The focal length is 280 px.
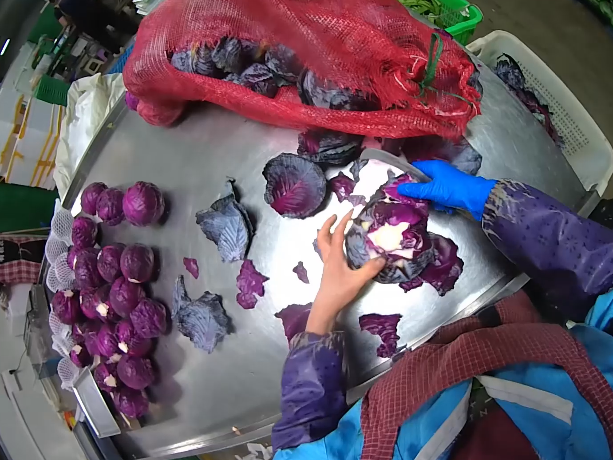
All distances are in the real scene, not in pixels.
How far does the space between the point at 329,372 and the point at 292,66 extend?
50.6 centimetres

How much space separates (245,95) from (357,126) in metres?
0.19

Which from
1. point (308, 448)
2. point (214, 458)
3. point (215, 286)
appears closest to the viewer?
point (308, 448)

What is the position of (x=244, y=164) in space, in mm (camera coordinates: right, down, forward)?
(-131, -138, 558)

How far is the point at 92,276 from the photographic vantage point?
572 mm

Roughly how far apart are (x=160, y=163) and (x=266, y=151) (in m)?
0.34

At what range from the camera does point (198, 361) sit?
0.56m

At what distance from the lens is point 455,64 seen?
34.6cm

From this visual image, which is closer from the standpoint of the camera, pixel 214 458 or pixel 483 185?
pixel 483 185

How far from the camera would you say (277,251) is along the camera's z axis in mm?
516

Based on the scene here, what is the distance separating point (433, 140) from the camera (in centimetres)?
42.5

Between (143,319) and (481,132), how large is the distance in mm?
808

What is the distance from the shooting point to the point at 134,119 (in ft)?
2.40

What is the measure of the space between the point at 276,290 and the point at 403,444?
37.7 cm

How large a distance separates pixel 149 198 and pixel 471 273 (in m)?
0.67

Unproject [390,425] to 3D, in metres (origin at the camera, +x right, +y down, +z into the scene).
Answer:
(0.072, 0.171, 0.188)

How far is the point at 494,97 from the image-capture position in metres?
0.40

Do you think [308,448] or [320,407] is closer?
[308,448]

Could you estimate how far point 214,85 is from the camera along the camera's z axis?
0.41 m

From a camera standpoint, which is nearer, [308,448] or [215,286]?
[308,448]

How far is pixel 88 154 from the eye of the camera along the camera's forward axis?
78.0cm

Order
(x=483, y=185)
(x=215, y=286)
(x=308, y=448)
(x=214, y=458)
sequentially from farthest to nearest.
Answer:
1. (x=214, y=458)
2. (x=215, y=286)
3. (x=483, y=185)
4. (x=308, y=448)

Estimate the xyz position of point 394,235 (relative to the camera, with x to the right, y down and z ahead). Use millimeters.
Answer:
(115, 6, 349)
